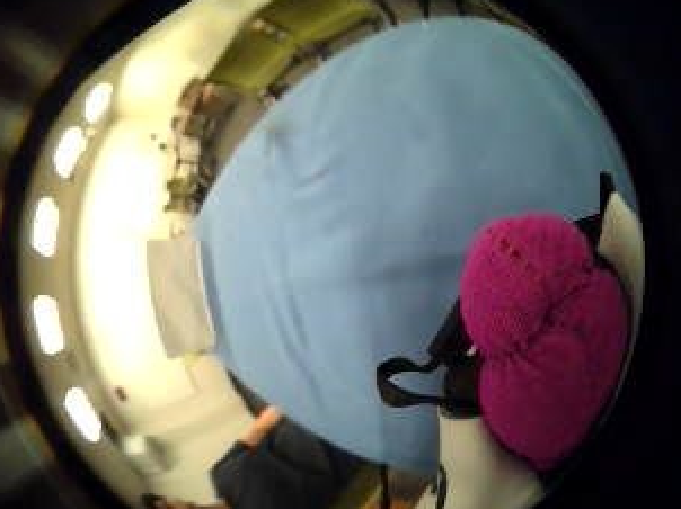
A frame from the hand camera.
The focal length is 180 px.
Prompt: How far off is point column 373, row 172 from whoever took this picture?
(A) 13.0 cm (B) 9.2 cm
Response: (A)

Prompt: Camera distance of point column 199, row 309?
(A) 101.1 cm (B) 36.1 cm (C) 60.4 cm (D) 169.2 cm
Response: (B)

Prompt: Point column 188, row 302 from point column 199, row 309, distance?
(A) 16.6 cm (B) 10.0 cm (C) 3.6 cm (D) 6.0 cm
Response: (C)

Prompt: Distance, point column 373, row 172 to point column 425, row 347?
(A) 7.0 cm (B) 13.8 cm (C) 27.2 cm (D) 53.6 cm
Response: (B)

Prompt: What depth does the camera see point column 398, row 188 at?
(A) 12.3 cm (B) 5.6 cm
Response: (A)

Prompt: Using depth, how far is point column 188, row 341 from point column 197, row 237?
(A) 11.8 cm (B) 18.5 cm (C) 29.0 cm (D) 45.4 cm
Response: (C)

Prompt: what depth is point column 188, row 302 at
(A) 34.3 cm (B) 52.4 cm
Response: (A)

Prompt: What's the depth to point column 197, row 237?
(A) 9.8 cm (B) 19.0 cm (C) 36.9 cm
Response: (C)

